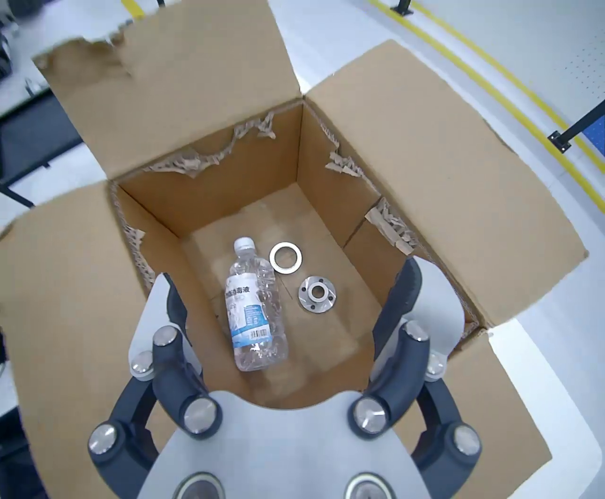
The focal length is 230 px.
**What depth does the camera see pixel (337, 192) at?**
293 mm

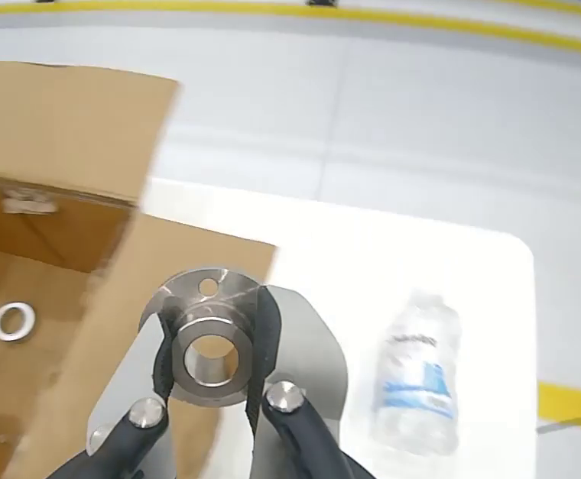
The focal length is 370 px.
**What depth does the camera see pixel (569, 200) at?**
1320 mm

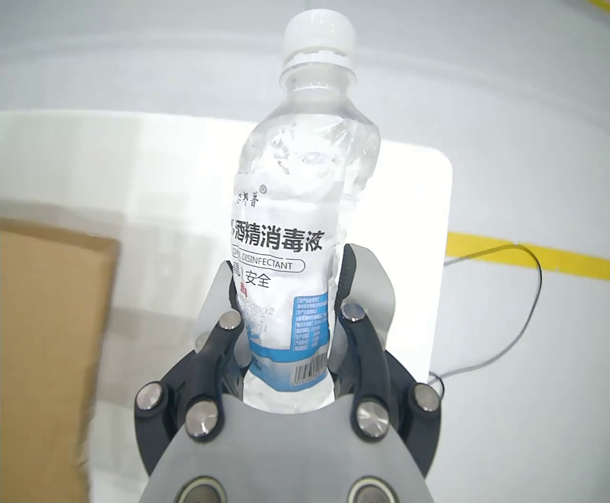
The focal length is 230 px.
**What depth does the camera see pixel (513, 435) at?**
803 mm

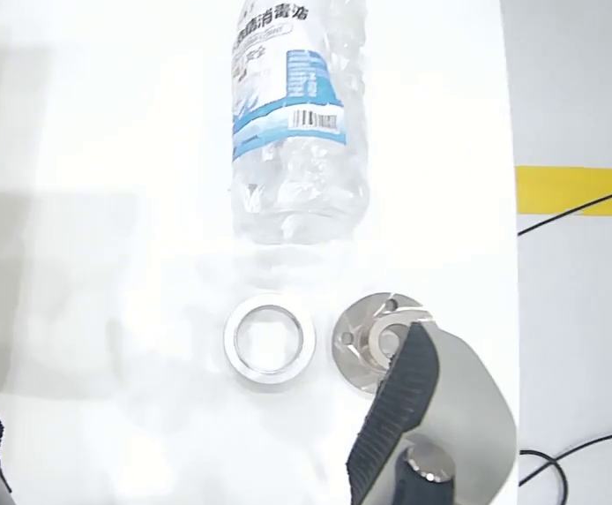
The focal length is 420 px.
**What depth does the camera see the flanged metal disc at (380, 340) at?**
232 mm

